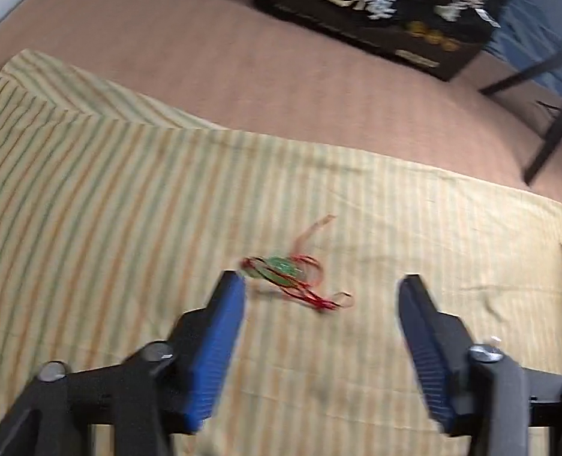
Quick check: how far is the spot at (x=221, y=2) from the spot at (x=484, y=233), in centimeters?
The estimated distance from the spot at (x=484, y=233) to the spot at (x=221, y=2) is 30.9 cm.
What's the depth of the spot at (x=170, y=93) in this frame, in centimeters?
The spot at (x=170, y=93) is at a depth of 23.3 cm.
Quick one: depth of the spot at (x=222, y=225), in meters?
The distance from the camera to the spot at (x=222, y=225) is 0.202 m.
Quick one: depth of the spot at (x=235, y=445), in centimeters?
The z-distance from the camera to the spot at (x=235, y=445) is 15.4 cm.
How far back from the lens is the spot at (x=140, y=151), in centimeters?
The distance from the camera to the spot at (x=140, y=151) is 20.5 cm.
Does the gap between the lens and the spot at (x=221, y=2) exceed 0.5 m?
No
